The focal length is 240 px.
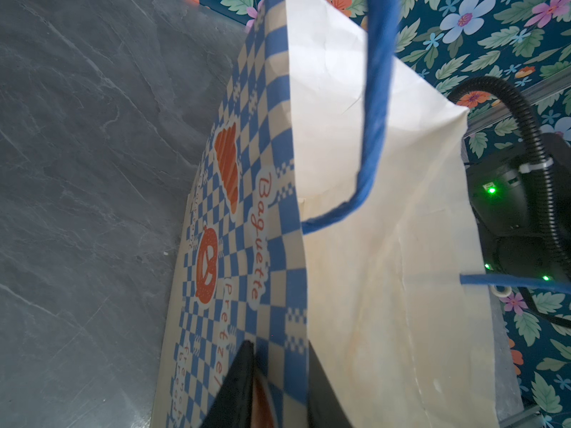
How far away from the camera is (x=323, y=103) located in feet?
0.504

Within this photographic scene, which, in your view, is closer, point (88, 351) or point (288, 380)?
point (288, 380)

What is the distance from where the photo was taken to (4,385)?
0.216 meters

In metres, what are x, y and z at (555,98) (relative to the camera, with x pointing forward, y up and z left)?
(0.642, 0.277, -0.694)

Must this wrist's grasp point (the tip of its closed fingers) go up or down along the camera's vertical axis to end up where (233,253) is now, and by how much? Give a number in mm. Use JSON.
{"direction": "up", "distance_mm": 34}

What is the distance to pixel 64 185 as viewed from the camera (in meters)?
0.273

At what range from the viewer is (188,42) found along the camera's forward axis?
39.3cm

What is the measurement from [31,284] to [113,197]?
0.115 meters

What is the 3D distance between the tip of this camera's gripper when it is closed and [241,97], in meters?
0.109

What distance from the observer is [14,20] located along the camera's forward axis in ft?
0.943

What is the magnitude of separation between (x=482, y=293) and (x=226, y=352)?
140 mm

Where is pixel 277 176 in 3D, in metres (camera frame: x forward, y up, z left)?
(0.083, 0.012, 0.003)

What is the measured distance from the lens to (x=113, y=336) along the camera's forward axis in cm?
26.2

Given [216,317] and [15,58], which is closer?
[216,317]

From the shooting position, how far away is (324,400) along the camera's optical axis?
0.065 metres

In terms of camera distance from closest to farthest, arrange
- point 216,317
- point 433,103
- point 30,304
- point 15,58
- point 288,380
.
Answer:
point 288,380, point 216,317, point 433,103, point 30,304, point 15,58

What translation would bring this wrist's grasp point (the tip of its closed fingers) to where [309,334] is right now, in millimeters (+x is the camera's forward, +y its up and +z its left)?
(170, -73, -30)

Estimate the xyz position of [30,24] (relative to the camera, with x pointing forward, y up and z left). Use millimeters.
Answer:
(295, 227, 325)

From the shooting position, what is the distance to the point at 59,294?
24.9 centimetres

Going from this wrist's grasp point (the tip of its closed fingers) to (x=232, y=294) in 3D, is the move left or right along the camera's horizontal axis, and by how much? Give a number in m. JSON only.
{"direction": "left", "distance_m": 0.022}

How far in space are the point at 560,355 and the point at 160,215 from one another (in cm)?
92.5

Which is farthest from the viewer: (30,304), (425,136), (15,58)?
(15,58)

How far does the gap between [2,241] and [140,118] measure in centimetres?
20.0

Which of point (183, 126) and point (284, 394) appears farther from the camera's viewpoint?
point (183, 126)

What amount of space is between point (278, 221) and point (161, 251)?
27.8 cm

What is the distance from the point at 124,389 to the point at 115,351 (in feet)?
0.130

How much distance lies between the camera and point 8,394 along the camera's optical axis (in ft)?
0.708
